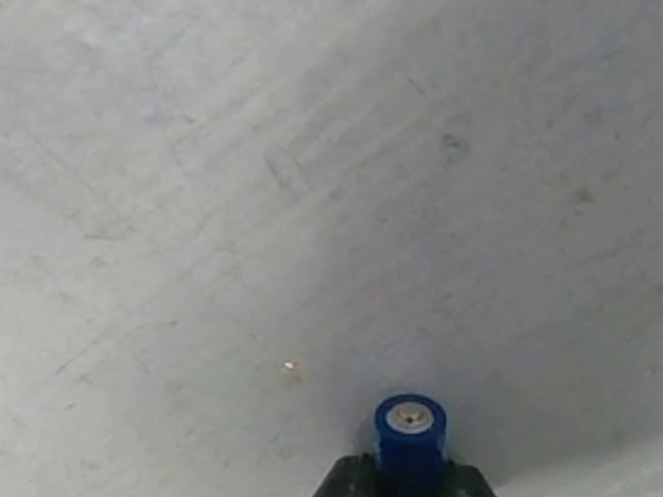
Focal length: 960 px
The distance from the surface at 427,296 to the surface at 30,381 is 6.3 cm.
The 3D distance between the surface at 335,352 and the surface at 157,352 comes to 2.7 cm.
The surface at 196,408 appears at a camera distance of 14.8 cm.
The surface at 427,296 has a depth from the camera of 13.2 cm.
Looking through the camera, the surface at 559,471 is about 14.4 cm away.
